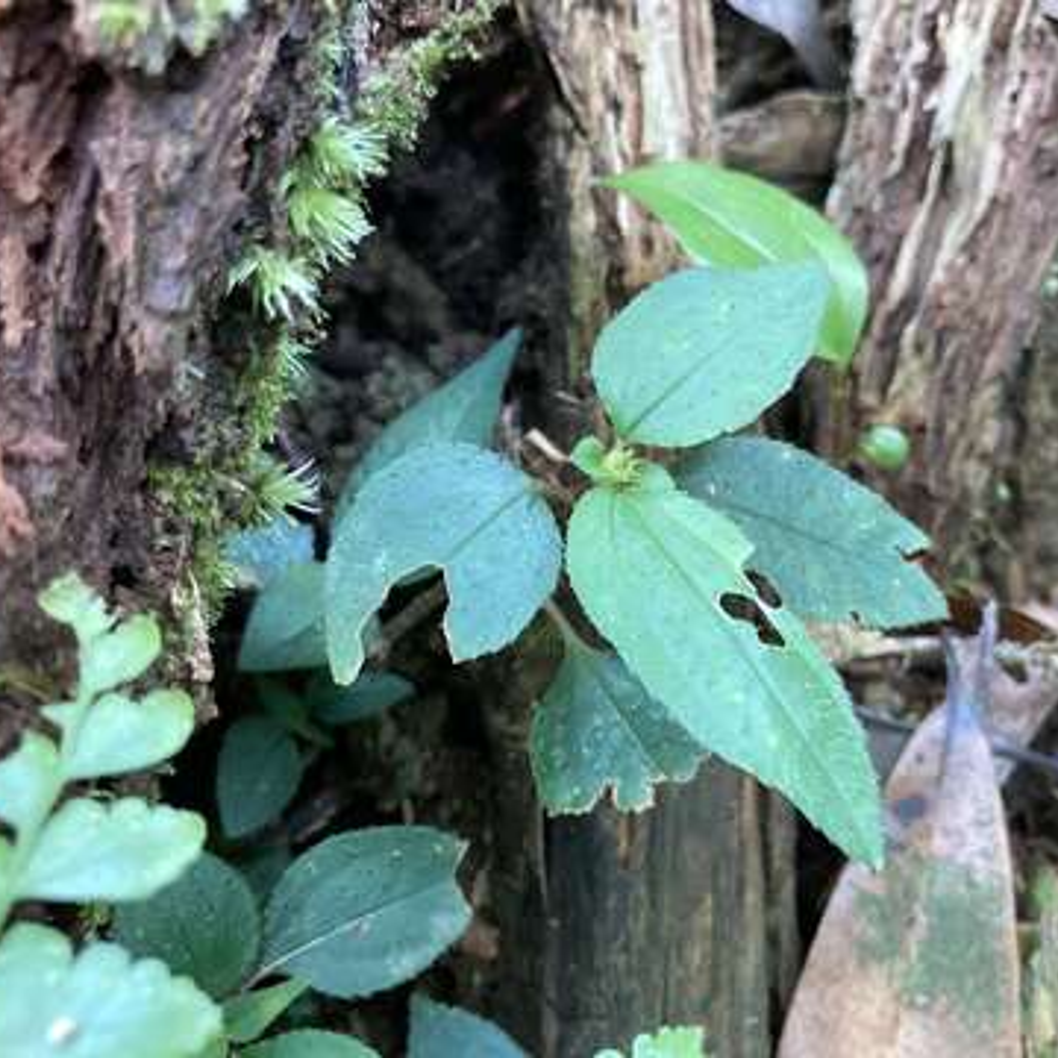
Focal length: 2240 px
### wondering how long the broad green leaf at (718, 653) is
(in centimetres) Leave out the unit.
5.4

### Please report the distance between the lens and the twig at (1027, 759). (in centimetres) Leave out the unit.
34.1

### What's the distance from my viewpoint to the broad green leaf at (718, 653) in centimetres? Leave out the unit.
25.8

